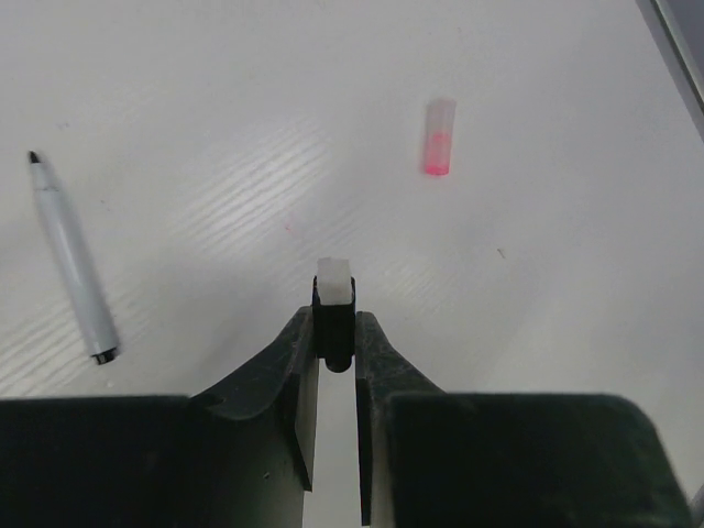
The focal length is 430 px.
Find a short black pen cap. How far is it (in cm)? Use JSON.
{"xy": [333, 299], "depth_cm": 11.9}
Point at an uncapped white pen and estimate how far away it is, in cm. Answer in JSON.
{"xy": [73, 272], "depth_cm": 17.3}
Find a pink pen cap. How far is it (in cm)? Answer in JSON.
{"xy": [438, 152], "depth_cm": 22.6}
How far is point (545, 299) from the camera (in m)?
0.260
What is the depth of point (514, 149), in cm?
25.2
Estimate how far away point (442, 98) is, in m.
0.234
